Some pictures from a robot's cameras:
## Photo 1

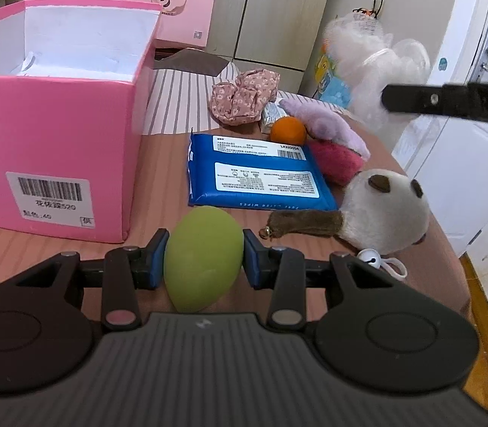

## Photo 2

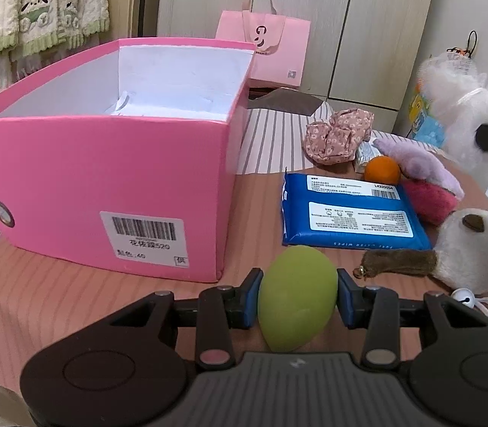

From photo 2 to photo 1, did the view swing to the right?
yes

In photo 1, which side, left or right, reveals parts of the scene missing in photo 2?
right

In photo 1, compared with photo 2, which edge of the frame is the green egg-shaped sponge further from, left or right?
right

